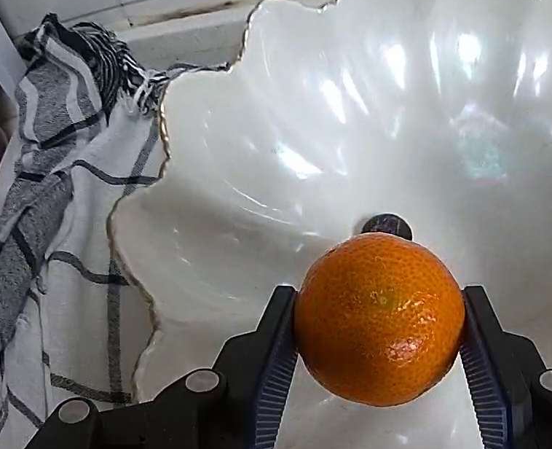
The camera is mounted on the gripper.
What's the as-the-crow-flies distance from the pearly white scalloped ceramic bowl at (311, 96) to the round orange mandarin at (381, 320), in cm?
14cm.

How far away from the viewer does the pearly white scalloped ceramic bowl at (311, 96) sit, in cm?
21cm.

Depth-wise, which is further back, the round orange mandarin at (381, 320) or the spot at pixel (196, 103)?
The spot at pixel (196, 103).

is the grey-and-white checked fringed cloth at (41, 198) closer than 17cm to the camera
No.

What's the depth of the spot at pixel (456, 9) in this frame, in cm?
21cm.

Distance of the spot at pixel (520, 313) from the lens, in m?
0.17m.

